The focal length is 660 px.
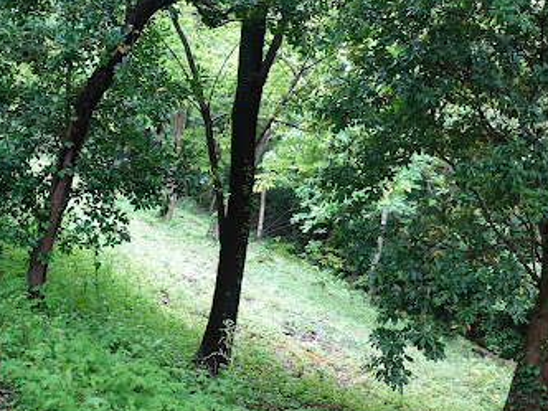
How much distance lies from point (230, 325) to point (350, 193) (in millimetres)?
2453

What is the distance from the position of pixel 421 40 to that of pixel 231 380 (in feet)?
15.4

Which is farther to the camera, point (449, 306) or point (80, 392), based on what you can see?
point (449, 306)

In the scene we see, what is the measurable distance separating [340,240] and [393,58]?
234 cm

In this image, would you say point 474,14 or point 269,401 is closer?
point 474,14

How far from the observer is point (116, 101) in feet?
27.2

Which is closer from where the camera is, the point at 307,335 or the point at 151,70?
the point at 151,70

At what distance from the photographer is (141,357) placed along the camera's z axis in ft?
23.8

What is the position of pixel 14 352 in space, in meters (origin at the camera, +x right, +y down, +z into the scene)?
(-2.25, 1.27, 5.69)

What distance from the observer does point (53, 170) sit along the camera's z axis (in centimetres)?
761

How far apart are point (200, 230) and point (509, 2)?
18521mm

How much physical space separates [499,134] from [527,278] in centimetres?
226

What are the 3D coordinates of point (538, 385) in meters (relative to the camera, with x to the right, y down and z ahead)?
(2.96, 2.01, 7.59)

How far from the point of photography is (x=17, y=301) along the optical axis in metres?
7.00

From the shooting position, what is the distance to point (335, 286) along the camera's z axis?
71.8 feet

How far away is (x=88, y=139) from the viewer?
27.2 ft

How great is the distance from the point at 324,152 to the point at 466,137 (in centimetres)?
373

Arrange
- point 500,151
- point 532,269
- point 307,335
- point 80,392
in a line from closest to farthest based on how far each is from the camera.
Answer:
point 80,392 → point 500,151 → point 532,269 → point 307,335

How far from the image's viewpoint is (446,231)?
7539 millimetres

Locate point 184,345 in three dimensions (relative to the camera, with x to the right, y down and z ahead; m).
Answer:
(-1.27, 1.97, 9.30)

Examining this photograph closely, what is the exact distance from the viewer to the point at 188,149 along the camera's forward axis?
8763 mm

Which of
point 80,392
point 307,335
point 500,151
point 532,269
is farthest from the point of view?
point 307,335

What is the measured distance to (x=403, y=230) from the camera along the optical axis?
7.80m
